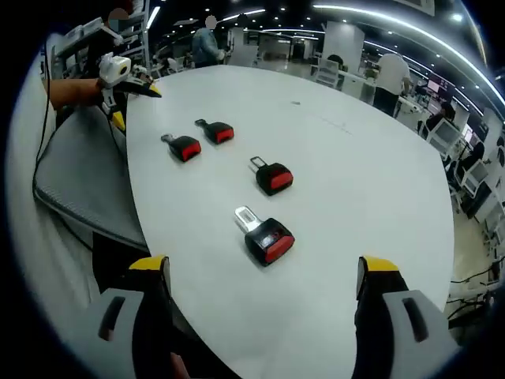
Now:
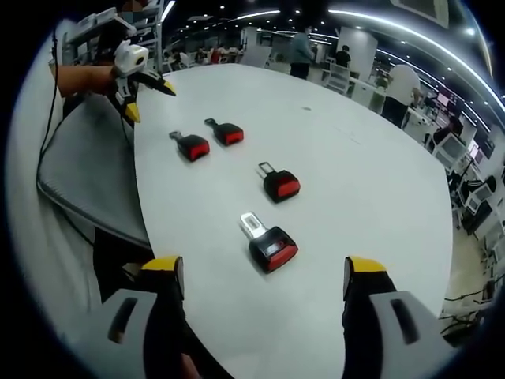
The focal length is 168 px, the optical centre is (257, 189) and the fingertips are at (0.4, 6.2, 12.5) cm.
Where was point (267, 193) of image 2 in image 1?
[260, 187]
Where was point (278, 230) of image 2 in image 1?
[273, 222]
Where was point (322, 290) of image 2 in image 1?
[323, 279]
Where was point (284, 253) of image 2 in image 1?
[280, 244]
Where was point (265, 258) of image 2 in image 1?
[261, 251]
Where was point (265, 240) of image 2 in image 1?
[260, 232]
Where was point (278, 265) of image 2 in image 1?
[276, 257]
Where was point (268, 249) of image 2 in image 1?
[264, 241]
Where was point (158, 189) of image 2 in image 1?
[152, 190]
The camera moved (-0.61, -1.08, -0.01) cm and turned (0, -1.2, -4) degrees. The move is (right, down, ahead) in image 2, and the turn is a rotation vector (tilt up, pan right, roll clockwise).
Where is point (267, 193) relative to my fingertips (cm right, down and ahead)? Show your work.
Match in image 1: (260, 187)
Lens distortion: small
Without the rotation = (260, 187) rotated by (0, 1.2, 4) degrees = (264, 187)
Shift in y = 187 - 193 = -6 px, too small to triangulate
Estimated depth ≈ 30.4 cm
Right of the camera = (x - centre x) * depth / focal length = (267 - 257) * 30.4 / 168 = 1.8 cm
Down from the camera = (y - centre y) * depth / focal length = (193 - 189) * 30.4 / 168 = 0.7 cm
Offset = (right, down, depth) - fingertips = (1.8, 0.7, 30.4) - (0.4, 6.2, 12.5) = (1.4, -5.5, 17.9) cm
Between the fingers? no
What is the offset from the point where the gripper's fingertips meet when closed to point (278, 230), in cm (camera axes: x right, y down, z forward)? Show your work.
Match in image 1: (273, 222)
Lens distortion: small
Without the rotation = (273, 222) rotated by (0, 1.2, 4) degrees = (274, 223)
Shift in y = 223 - 230 = -7 px, too small to triangulate
Estimated depth ≈ 22.2 cm
Right of the camera ≈ 2.8 cm
Down from the camera ≈ 5.6 cm
Offset = (right, down, depth) - fingertips = (2.8, 5.6, 22.2) - (0.4, 6.2, 12.5) = (2.4, -0.6, 9.7) cm
Between the fingers? no
